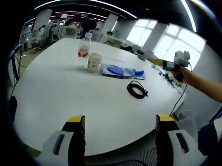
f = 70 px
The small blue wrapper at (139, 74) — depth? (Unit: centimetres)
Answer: 53.8 centimetres
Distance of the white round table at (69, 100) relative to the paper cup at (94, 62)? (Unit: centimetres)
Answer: 20.1 centimetres
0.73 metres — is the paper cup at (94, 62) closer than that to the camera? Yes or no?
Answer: Yes
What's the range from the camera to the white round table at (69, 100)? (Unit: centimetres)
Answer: 18.9 centimetres
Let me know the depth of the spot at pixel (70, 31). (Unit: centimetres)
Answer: 149.2 centimetres
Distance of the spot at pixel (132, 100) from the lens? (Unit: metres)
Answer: 0.313 metres
